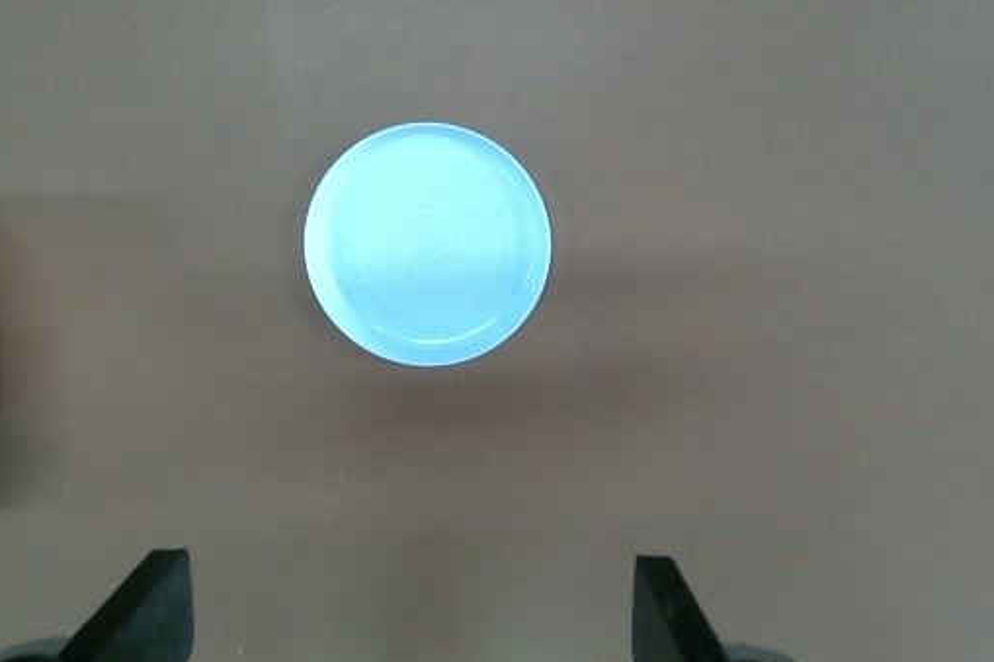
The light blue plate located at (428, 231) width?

0.184 meters.

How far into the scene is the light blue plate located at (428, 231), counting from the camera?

0.578 meters.

